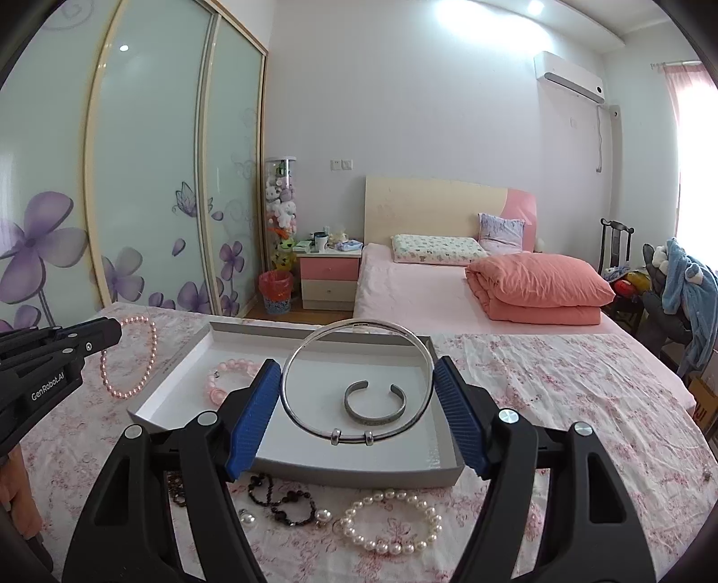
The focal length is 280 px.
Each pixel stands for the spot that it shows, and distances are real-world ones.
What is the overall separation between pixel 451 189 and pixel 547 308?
134.4 cm

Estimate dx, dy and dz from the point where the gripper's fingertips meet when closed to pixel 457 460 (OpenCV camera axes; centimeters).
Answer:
(8.0, 10.3, 5.7)

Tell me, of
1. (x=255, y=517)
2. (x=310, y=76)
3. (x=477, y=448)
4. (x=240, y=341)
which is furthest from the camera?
(x=310, y=76)

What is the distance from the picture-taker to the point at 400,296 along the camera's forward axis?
1.327m

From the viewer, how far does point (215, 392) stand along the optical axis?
269mm

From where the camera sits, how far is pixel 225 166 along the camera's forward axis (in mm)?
1557

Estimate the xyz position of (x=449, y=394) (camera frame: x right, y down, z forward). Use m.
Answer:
(0.034, 0.039, 0.096)

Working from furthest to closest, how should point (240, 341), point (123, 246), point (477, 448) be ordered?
point (123, 246) → point (240, 341) → point (477, 448)

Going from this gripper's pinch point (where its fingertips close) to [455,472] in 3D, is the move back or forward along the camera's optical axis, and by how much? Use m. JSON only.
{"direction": "forward", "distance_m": 0.045}

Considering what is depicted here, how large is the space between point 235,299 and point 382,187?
1.394 metres

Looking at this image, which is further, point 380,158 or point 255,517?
point 380,158

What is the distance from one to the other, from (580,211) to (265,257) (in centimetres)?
307.7

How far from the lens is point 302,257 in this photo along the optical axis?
1.996 metres

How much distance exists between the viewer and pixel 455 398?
0.294ft

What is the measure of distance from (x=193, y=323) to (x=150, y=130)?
3.630 ft

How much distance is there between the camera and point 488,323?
3.575ft

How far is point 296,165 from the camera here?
207.8 cm

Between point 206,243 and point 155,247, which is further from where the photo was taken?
point 206,243

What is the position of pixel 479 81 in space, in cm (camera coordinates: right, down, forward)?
(103.4, -179.0, 168.5)

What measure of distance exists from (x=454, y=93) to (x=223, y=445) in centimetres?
252.8

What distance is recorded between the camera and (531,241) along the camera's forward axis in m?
2.013

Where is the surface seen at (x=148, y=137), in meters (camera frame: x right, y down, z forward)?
(-0.958, -0.699, 0.838)

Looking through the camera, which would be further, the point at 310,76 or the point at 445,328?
the point at 310,76

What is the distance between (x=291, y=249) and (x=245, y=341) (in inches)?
70.39

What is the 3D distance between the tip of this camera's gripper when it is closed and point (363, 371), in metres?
0.220

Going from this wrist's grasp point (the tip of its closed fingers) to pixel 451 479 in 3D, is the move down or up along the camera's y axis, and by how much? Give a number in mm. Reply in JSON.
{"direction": "down", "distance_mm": 116}

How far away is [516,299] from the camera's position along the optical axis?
1012mm
